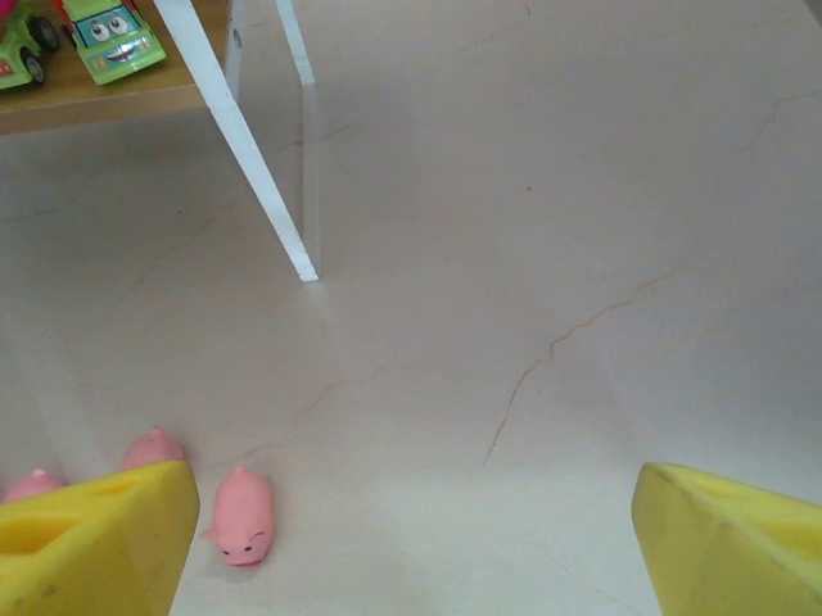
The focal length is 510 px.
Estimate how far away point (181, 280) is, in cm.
35.6
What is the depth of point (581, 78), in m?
0.422
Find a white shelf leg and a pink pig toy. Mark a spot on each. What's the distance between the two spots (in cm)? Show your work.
White shelf leg: at (275, 208), depth ~ 27.4 cm
Pink pig toy: at (240, 531), depth ~ 25.3 cm
Gap in the image plane ~ 16.8 cm
Depth gap = 27.4 - 25.3 = 2.1 cm
Straight-line distance = sqrt(gap in the image plane**2 + depth gap**2) = sqrt(16.8**2 + 2.1**2) = 16.9 cm
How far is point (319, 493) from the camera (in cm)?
28.4
